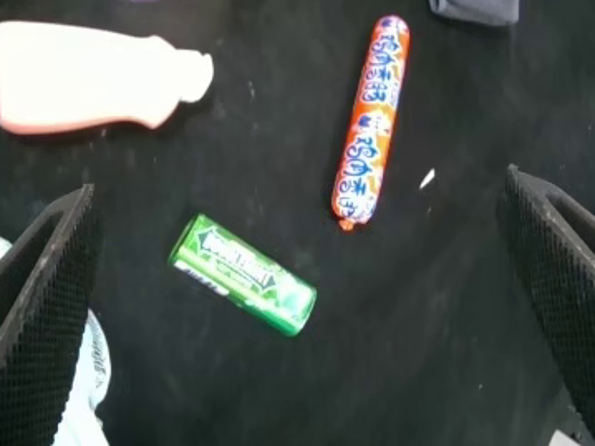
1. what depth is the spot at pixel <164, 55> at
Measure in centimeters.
Roughly 28.4 centimetres
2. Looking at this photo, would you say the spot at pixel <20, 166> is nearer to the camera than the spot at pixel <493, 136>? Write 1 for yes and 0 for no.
1
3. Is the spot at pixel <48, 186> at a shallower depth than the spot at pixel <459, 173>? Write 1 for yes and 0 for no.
1
